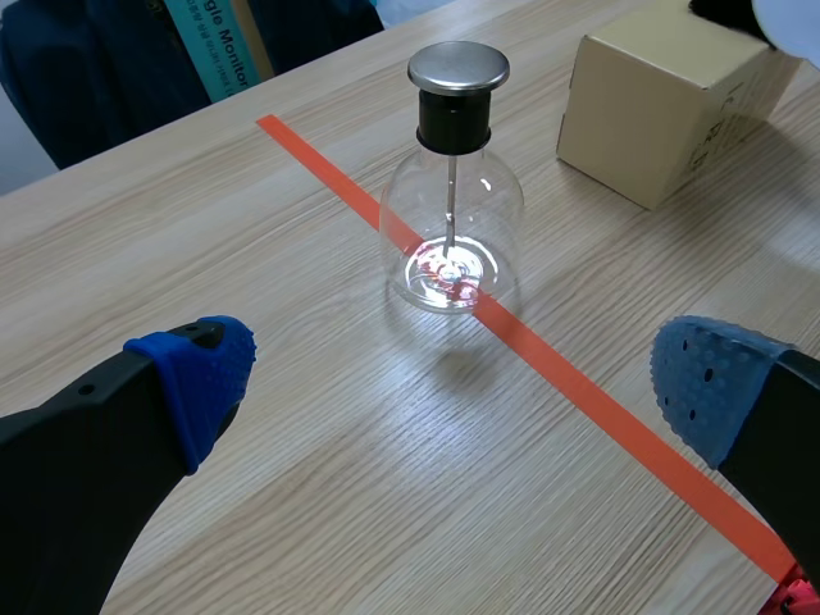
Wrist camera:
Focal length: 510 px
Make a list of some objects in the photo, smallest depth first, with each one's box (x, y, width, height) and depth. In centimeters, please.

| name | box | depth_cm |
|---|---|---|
| orange tape strip | [258, 115, 538, 467] | 25.6 |
| clear glass bottle | [381, 41, 143, 273] | 28.6 |
| brown cardboard box | [557, 0, 243, 209] | 32.7 |
| teal box | [165, 0, 95, 102] | 54.1 |

